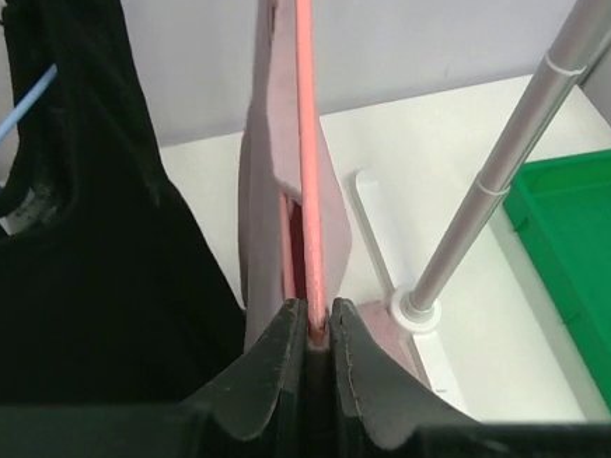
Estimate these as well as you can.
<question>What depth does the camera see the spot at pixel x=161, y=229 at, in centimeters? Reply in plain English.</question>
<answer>The depth of the spot at pixel x=161, y=229 is 34.7 cm.</answer>
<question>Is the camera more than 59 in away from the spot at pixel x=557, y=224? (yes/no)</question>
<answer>No.</answer>
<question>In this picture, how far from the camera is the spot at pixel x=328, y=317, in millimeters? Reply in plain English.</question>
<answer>In this image, the depth of the spot at pixel x=328, y=317 is roughly 133 mm.</answer>
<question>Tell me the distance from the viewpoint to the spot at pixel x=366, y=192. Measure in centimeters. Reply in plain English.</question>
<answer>The distance between the lens and the spot at pixel x=366, y=192 is 65.8 cm.</answer>
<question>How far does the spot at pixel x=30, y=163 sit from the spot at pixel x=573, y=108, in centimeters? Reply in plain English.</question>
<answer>Between the spot at pixel x=573, y=108 and the spot at pixel x=30, y=163, the distance is 78.5 cm.</answer>
